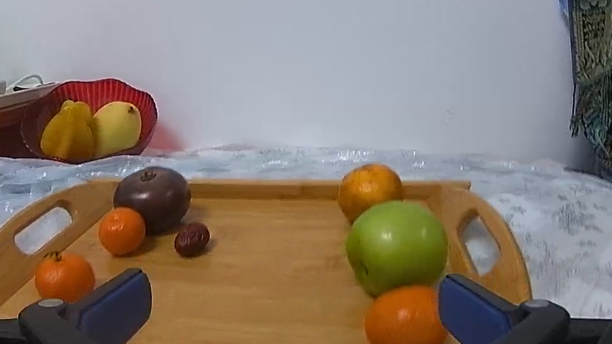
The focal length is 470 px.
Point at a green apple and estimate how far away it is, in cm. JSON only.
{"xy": [396, 243], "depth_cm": 24.3}
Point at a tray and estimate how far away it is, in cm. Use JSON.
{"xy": [265, 314], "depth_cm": 26.1}
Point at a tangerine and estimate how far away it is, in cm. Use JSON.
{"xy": [403, 316], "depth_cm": 20.3}
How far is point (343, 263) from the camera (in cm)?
31.6
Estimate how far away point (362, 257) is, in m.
0.255
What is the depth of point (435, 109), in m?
0.742
